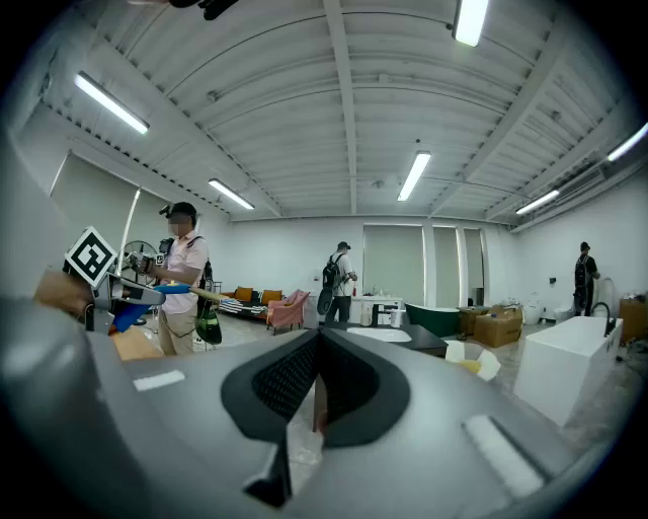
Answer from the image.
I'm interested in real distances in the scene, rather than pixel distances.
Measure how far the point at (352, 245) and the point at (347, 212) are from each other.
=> Around 0.80 m
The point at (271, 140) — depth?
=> Around 1.68 m
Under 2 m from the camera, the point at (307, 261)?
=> No
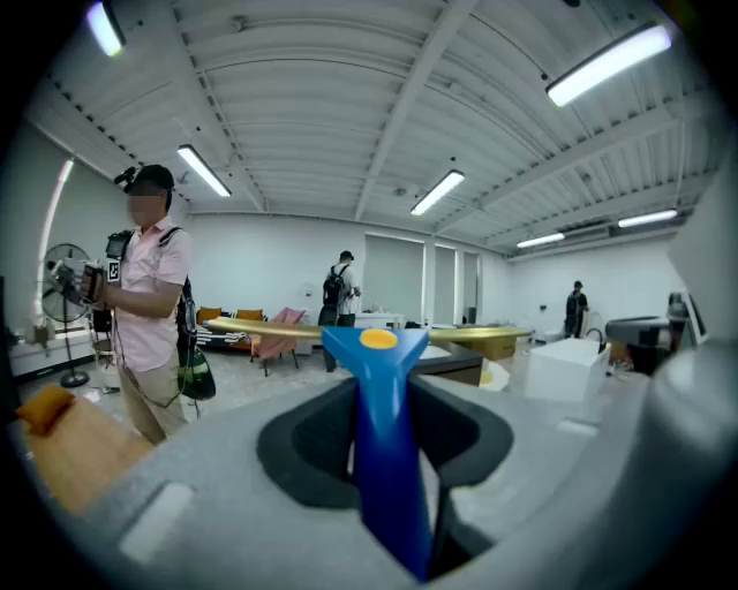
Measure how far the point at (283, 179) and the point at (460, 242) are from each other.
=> Around 4.28 m
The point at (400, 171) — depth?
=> Around 2.08 m
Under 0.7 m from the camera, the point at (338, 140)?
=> No
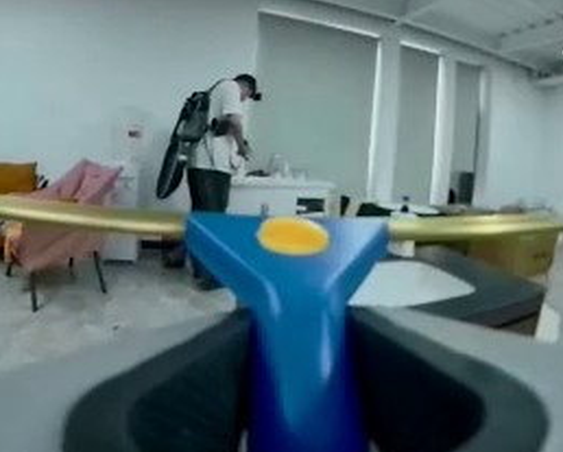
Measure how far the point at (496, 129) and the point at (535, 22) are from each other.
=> Around 1.57 m
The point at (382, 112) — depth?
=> Around 3.49 m
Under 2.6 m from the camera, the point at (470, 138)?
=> No
